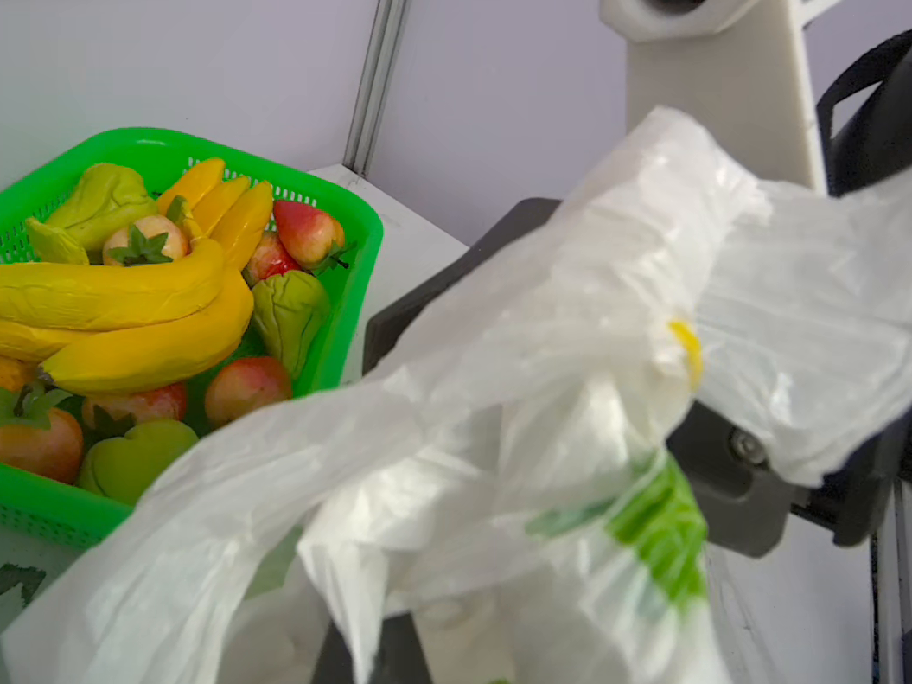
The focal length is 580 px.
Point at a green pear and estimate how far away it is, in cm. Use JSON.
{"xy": [133, 458], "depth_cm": 31.3}
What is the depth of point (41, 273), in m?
0.328
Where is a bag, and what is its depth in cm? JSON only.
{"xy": [859, 275], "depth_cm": 8.8}
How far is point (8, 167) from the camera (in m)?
0.505
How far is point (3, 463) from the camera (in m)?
0.289
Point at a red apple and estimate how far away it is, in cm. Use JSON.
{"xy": [254, 383], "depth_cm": 40.0}
